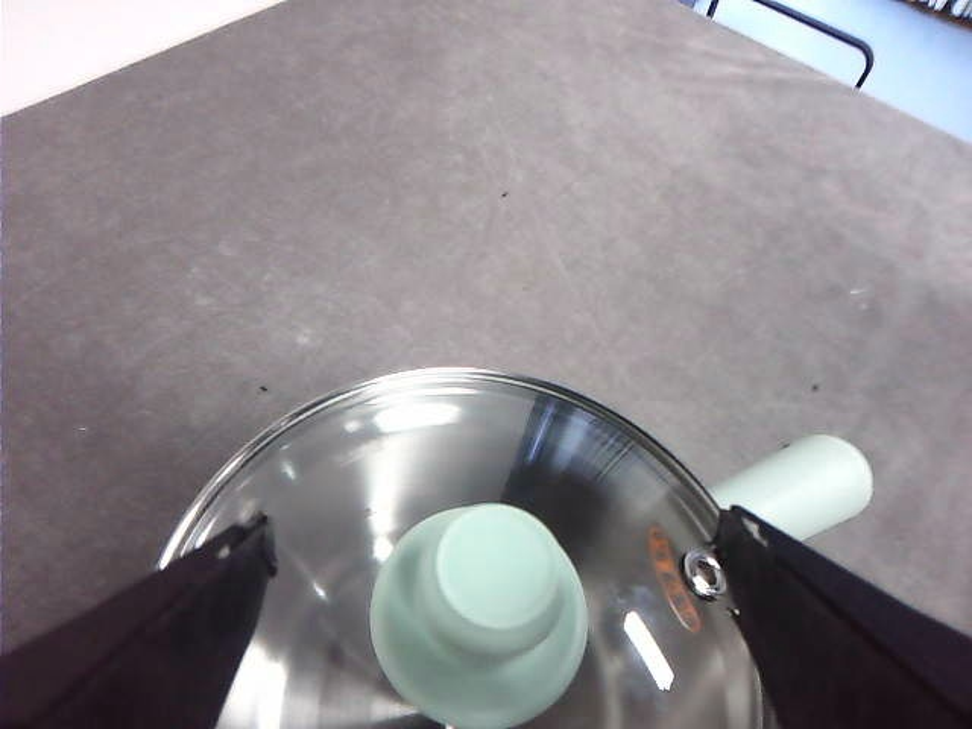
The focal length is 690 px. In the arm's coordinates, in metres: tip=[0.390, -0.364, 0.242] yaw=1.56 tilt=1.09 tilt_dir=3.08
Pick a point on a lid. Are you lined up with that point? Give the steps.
Lid: pixel (400, 448)
Spot straight below the gripper: (494, 580)
Error right in the picture ≈ -0.025 m
Error up in the picture ≈ 0.052 m
Picture right, in the arm's axes = (cos(yaw), sin(yaw)) = (cos(1.56), sin(1.56)) = (0.011, 1.000)
Picture up, in the arm's axes = (-sin(yaw), cos(yaw)) = (-1.000, 0.011)
Move = error right · picture right + error up · picture up = -0.025 · (0.011, 1.000) + 0.052 · (-1.000, 0.011) = (-0.052, -0.024) m
New position = tip + move = (0.390, -0.364) + (-0.052, -0.024) = (0.338, -0.388) m
Length of the move = √((-0.052)² + (-0.024)²) = 0.057 m
Lined up (within 0.02 m)? 0.057 ≥ 0.02, so no
